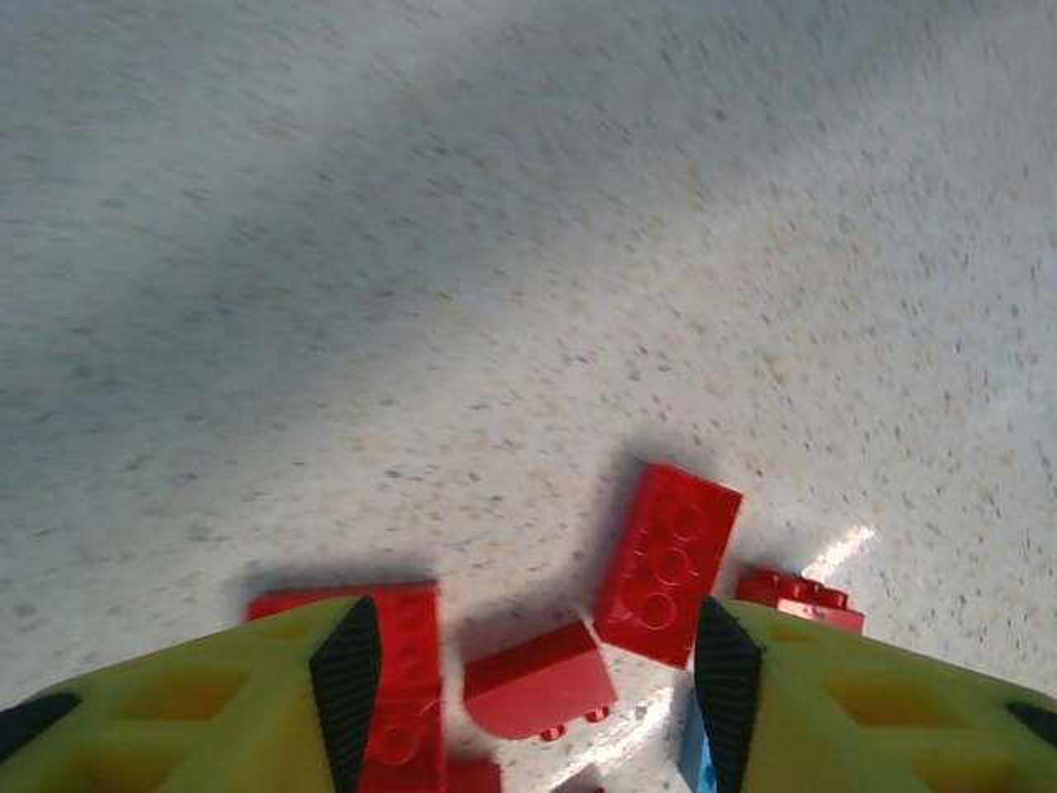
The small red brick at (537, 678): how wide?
1.3 inches.
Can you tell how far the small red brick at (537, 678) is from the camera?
8.0 inches.
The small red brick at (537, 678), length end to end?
1.8 inches.
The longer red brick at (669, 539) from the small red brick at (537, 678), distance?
2.5 inches.
